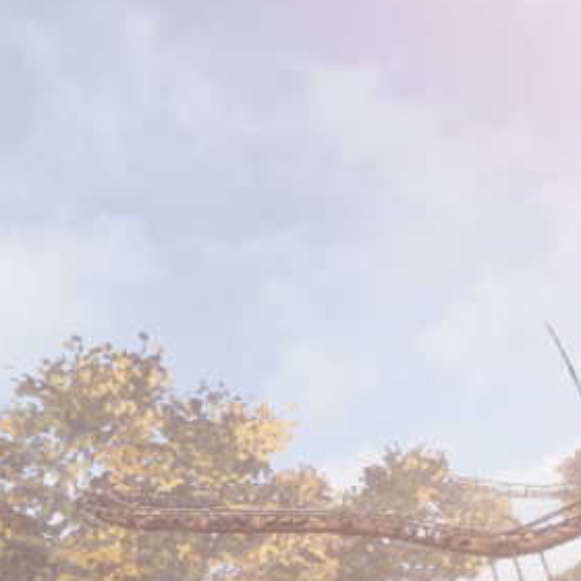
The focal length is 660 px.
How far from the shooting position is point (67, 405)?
231 ft

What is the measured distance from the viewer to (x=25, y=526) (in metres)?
58.5

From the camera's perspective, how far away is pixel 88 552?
59692 mm

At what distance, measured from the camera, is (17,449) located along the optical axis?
68.0 metres

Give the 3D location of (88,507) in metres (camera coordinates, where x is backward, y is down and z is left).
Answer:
(-43.67, 13.91, 12.41)

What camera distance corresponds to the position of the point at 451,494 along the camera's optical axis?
251 feet

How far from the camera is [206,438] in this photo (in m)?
68.8

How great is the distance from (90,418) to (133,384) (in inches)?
310

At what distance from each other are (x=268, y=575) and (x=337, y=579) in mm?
9710

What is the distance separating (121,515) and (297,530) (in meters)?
11.7

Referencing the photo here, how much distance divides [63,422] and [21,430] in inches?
166

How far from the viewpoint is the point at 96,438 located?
71.5 meters

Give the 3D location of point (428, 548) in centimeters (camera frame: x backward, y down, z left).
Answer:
(-5695, 2306, -1243)

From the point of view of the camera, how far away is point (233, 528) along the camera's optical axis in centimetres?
3812

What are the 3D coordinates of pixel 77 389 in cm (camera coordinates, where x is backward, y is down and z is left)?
(-7065, 1036, 2097)

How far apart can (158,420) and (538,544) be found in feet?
154

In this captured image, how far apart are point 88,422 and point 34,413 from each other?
19.6 feet

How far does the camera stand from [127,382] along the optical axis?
74.2m
